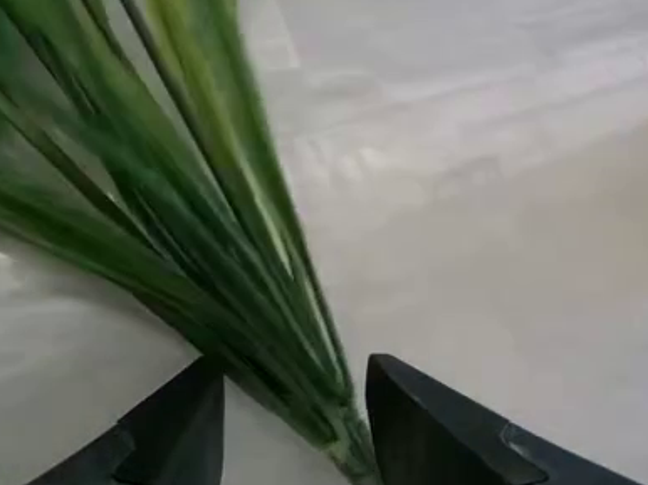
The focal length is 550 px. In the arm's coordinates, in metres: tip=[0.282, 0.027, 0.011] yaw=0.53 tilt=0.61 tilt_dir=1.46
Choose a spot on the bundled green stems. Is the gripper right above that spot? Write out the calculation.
Bundled green stems: at (257, 307)
Going straight down, the gripper lands at: (279, 380)
Error right in the picture ≈ -0.005 m
Error up in the picture ≈ 0.016 m
Picture right, in the arm's axes = (cos(yaw), sin(yaw)) = (cos(0.53), sin(0.53)) = (0.863, 0.506)
Picture up, in the arm's axes = (-sin(yaw), cos(yaw)) = (-0.506, 0.863)
Move = error right · picture right + error up · picture up = -0.005 · (0.863, 0.506) + 0.016 · (-0.506, 0.863) = (-0.012, 0.011) m
Goal = tip + move = (0.282, 0.027) + (-0.012, 0.011) = (0.270, 0.038) m
Distance to move = √((-0.012)² + 0.011²) = 0.016 m
Lined up (within 0.02 m)? 0.016 < 0.02, so yes
